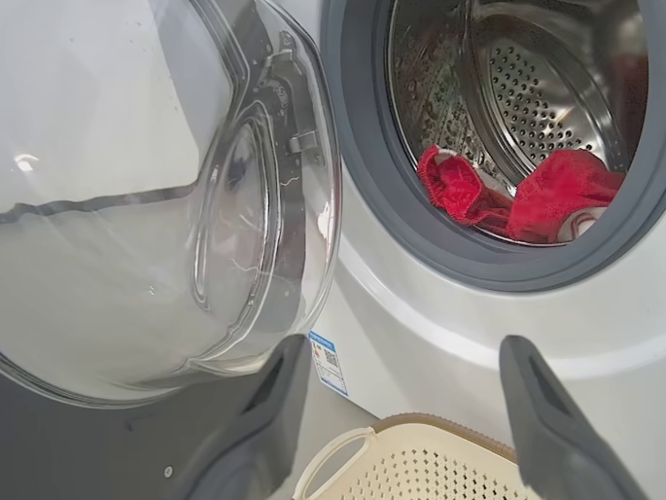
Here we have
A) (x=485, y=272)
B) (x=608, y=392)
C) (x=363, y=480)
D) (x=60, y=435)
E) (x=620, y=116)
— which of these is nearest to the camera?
(x=60, y=435)

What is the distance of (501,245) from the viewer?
436 mm

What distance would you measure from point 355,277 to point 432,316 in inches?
3.83

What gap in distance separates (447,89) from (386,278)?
283 millimetres

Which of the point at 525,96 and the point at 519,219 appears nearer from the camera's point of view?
the point at 519,219

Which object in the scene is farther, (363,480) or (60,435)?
(363,480)

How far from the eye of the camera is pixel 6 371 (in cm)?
24.6

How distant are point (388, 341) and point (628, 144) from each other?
0.392 metres

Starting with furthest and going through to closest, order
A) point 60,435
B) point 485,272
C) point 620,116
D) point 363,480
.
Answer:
1. point 620,116
2. point 363,480
3. point 485,272
4. point 60,435

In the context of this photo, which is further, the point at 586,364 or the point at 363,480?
the point at 363,480

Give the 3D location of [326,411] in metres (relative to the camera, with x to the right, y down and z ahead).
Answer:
(-0.010, 0.236, 0.691)

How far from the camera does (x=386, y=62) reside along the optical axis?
0.480 metres

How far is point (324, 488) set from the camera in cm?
45.1

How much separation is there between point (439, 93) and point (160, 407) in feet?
1.613

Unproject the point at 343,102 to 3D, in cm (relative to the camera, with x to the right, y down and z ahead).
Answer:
(1.0, -13.6, 45.2)

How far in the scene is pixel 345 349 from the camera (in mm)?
614

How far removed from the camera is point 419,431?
491 mm

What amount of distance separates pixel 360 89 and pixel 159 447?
1.142 ft

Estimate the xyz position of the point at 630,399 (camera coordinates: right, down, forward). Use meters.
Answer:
(0.218, 0.110, 0.325)

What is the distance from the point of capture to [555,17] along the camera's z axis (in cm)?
56.5

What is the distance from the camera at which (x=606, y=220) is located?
30.4 centimetres

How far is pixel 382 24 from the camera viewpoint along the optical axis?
449 millimetres
